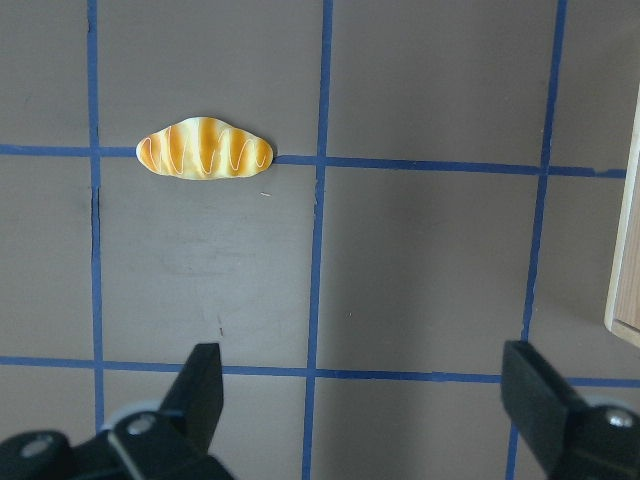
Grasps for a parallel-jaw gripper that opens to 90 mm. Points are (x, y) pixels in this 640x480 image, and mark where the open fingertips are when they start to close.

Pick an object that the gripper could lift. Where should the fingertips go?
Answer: [[205, 107], [209, 189]]

